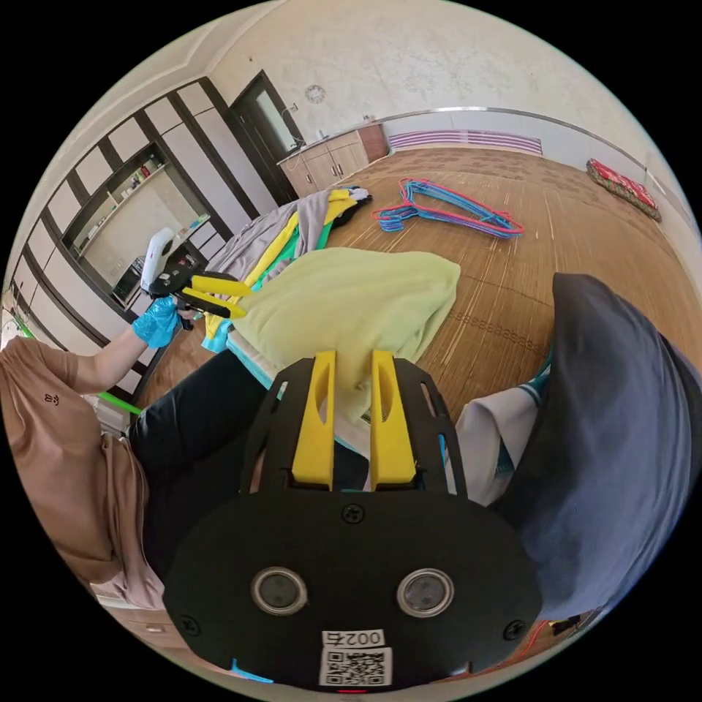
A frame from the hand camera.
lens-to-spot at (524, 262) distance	29.4 cm
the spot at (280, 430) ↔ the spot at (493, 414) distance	18.4 cm
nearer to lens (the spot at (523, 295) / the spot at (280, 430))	the spot at (280, 430)
